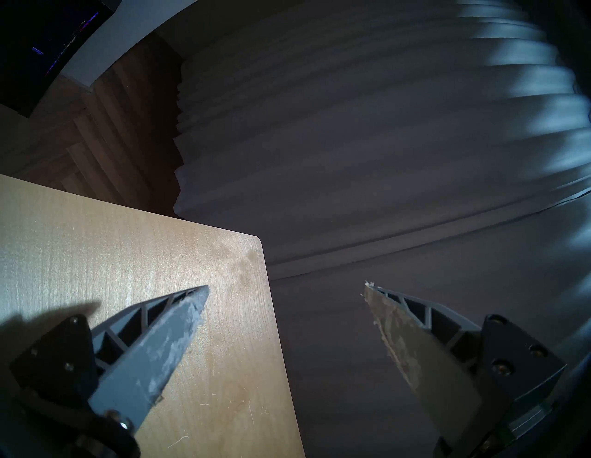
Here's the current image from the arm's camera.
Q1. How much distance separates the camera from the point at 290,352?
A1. Approximately 97.4 centimetres.

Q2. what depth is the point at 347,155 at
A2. About 101.5 centimetres.

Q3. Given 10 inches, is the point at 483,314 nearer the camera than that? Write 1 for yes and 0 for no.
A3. 0

